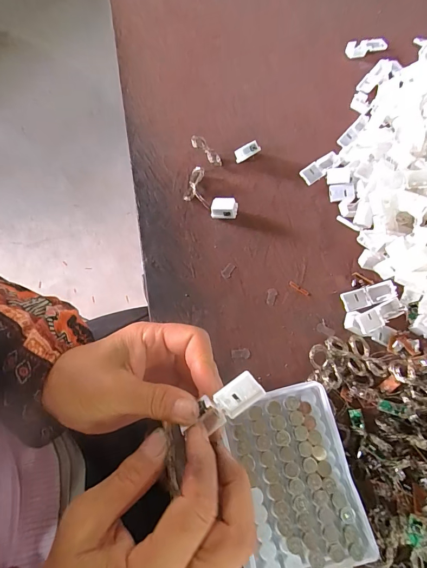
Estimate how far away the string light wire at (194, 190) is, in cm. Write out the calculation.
Edge pixels: (202, 167), (202, 204)
Actual size ≈ 4.2 cm
Size in the image = 204 - 167 = 37 px
Focal length ≈ 340 px
Distance from the camera = focal length * actual size / size in the image = 340 * 4.2 / 37 = 38.6 cm
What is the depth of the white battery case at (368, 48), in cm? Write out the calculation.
Edge pixels: (344, 51), (388, 46)
Actual size ≈ 6.3 cm
Size in the image = sqrt((388 - 344)^2 + (51 - 46)^2) = 44 px
Distance from the camera = focal length * actual size / size in the image = 340 * 6.3 / 44 = 48.7 cm
